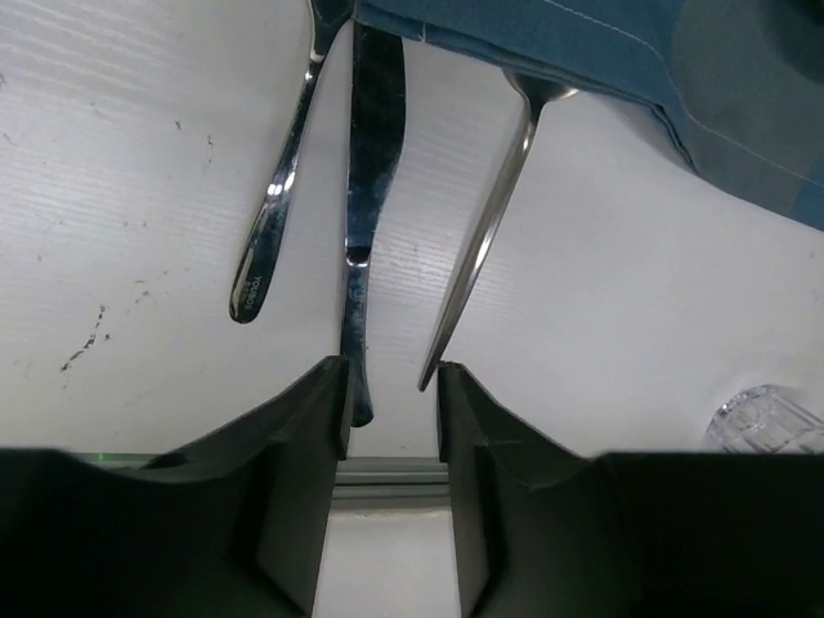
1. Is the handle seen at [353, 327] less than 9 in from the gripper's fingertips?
Yes.
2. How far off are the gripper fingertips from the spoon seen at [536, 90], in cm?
Around 14.0 cm.
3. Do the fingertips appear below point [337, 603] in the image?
No.
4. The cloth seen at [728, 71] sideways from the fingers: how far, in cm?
15.2 cm to the right.
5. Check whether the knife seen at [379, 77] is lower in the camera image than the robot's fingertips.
No.
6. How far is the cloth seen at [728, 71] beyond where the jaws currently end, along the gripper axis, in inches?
Around 6.1 in.
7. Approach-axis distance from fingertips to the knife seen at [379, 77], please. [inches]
Around 4.2 in.
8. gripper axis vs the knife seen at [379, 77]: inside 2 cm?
No.
